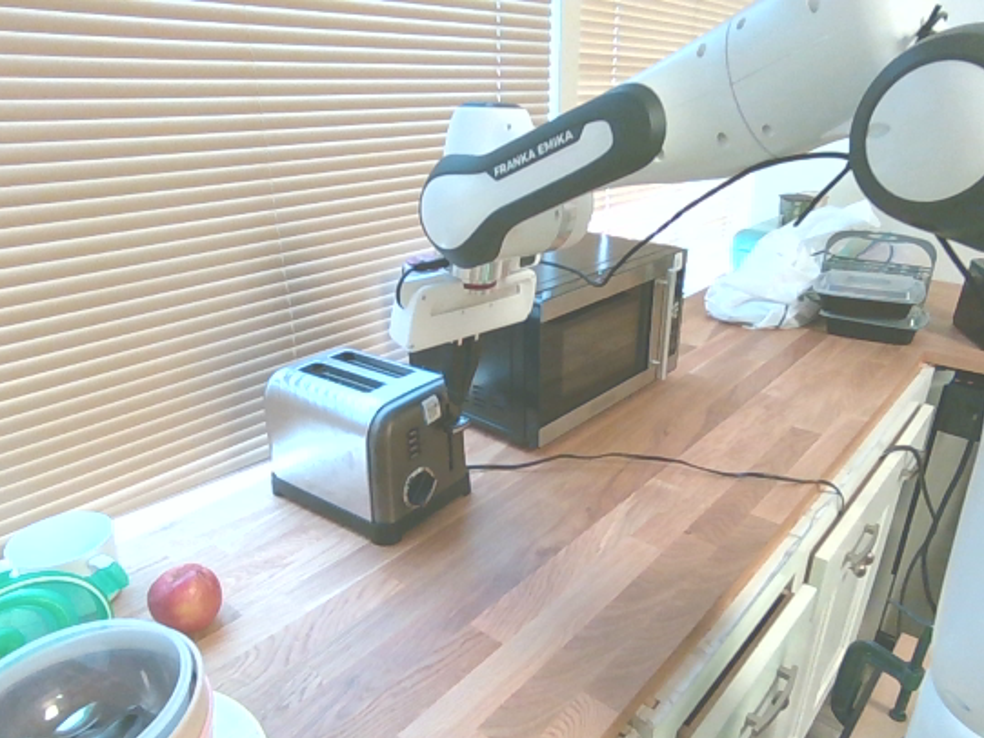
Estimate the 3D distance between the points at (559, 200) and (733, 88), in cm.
15.1
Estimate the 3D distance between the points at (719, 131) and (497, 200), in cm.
18.7
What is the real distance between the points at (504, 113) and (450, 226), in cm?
15.5
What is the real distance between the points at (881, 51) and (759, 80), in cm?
7.4
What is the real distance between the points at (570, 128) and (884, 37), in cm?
21.5
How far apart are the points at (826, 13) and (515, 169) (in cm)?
24.4
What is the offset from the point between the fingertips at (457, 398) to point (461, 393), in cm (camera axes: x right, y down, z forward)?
0.6, -0.6, -1.7
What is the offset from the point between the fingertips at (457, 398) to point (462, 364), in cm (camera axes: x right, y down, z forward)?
1.0, -4.0, -4.0
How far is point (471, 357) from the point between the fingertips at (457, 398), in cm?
6.4
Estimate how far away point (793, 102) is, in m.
0.488
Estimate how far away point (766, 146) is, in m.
0.528
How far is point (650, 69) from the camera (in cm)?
53.8
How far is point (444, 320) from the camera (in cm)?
82.0
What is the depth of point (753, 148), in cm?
52.5
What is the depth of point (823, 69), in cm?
46.7
